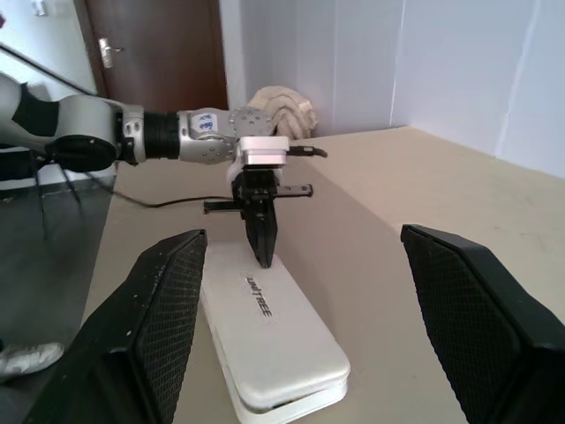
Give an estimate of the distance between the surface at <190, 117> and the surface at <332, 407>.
306 mm
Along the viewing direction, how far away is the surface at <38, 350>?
1130 mm
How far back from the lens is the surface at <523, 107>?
626 mm
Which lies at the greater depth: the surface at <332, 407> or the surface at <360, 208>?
the surface at <360, 208>
